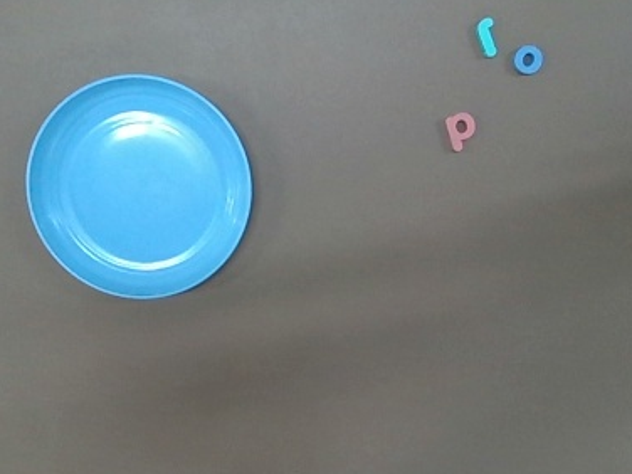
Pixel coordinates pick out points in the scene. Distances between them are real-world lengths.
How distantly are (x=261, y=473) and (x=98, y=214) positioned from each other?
0.990ft

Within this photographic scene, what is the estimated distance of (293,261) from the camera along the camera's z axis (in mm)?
613

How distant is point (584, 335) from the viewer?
0.652m

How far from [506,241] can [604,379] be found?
0.177 metres

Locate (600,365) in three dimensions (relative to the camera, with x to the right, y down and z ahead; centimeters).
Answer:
(28.1, 12.8, 65.9)

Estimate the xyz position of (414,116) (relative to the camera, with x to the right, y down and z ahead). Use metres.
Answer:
(0.088, -0.109, 0.601)

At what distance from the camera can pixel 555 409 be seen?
0.663m

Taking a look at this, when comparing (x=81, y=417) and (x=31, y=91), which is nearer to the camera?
(x=31, y=91)

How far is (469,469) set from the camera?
66.5 cm

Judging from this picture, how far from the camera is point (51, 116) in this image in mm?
547

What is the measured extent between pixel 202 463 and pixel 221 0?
439 millimetres

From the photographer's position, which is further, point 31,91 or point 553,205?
point 553,205

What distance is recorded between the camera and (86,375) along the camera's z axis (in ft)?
2.010

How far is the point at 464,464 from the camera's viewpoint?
0.664 m

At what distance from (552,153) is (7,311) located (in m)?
0.531

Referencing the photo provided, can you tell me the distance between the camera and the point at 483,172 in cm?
61.6

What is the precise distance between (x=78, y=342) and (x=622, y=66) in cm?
56.6

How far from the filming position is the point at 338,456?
2.132ft

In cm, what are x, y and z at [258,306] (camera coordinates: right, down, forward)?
(-5.6, 6.6, 61.7)

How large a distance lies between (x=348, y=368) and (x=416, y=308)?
0.088 meters
